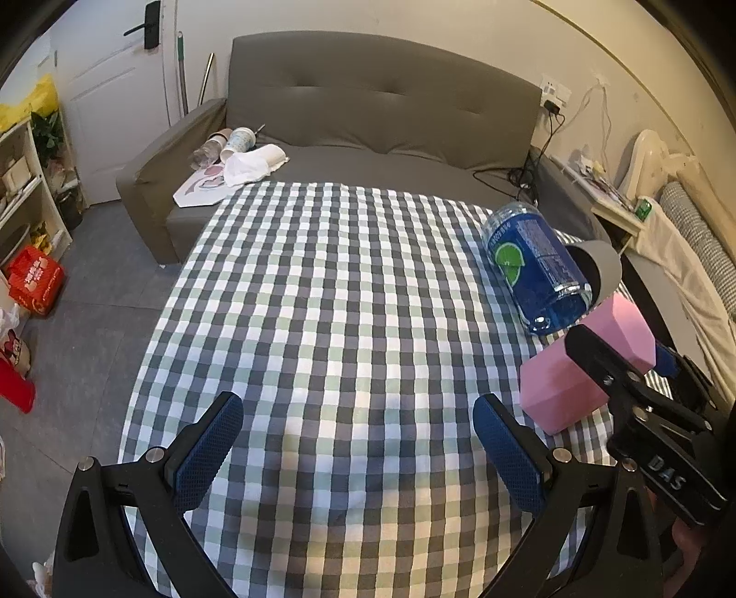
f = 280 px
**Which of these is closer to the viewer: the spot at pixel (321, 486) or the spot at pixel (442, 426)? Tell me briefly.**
I'd say the spot at pixel (321, 486).

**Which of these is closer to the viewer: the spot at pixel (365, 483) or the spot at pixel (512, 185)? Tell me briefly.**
I'd say the spot at pixel (365, 483).

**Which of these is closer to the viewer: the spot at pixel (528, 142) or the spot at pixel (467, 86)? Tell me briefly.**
I'd say the spot at pixel (467, 86).

